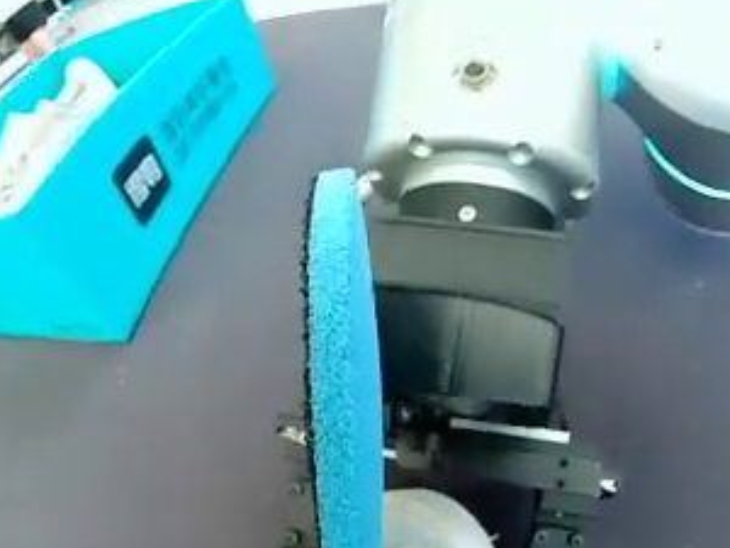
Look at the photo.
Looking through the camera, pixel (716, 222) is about 24 cm away.
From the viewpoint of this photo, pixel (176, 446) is 29 cm away.
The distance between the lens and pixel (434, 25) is 18 cm.
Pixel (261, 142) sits 51 cm from the camera.
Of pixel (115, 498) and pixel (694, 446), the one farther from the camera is pixel (115, 498).
